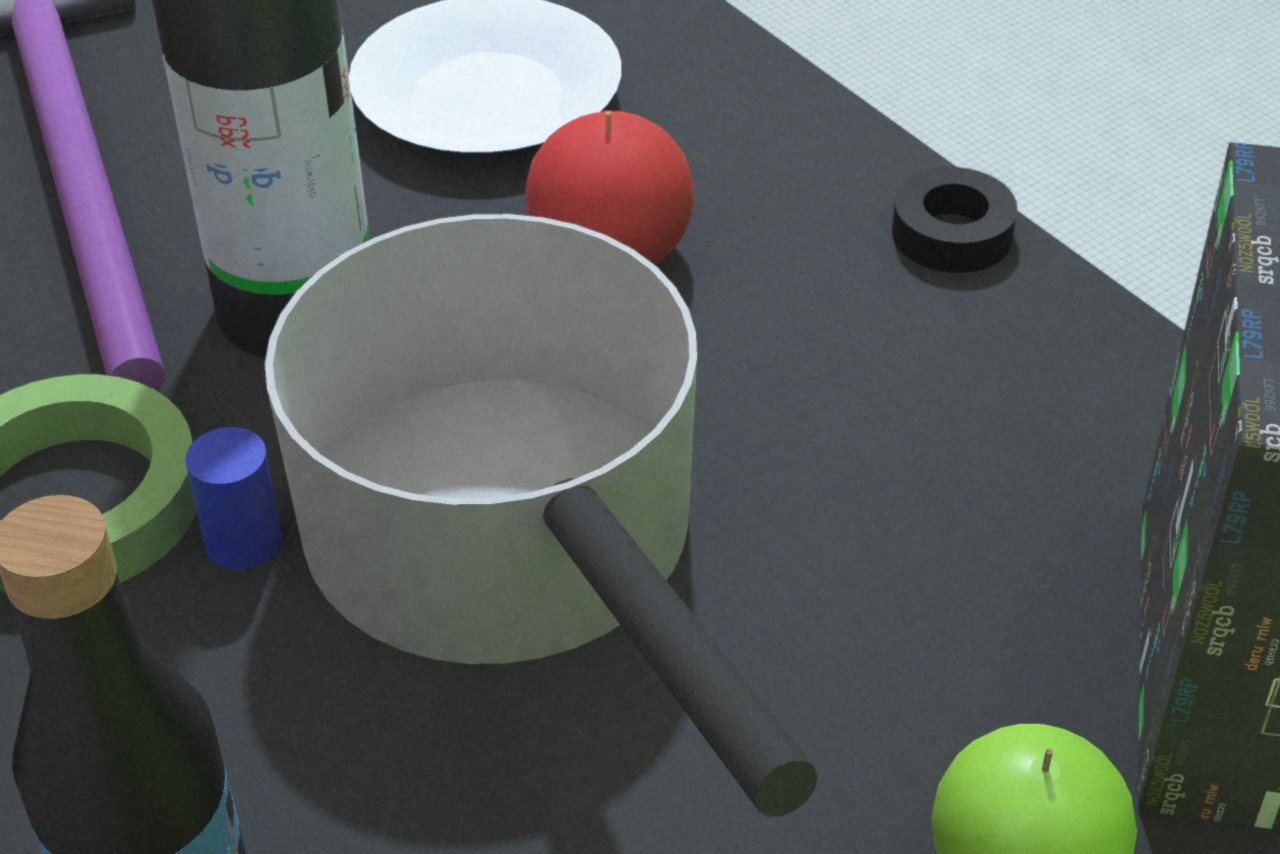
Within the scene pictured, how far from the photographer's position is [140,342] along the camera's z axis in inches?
36.11

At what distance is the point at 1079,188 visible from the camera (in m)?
2.436

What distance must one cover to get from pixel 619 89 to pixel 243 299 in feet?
0.889

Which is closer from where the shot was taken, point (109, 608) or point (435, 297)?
point (109, 608)

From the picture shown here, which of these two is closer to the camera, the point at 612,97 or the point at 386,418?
the point at 386,418

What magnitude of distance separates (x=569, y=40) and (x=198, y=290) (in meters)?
0.258

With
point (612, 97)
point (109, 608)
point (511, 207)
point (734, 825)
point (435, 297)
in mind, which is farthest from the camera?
point (612, 97)

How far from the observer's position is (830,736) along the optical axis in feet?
2.584

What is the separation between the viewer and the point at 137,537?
0.838 meters

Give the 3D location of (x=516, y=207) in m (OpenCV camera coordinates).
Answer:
(-0.062, -0.110, 1.024)

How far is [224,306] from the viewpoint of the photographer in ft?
3.072

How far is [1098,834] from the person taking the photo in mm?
689

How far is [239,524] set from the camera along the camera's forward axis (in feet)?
2.734

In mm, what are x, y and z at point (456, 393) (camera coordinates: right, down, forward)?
(-83, -15, 921)

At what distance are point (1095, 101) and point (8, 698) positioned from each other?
6.583 feet

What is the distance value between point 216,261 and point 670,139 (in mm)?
217

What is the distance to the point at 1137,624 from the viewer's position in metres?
0.826

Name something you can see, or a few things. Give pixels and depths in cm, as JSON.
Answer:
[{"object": "cylinder", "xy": [234, 497], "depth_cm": 82.2}]
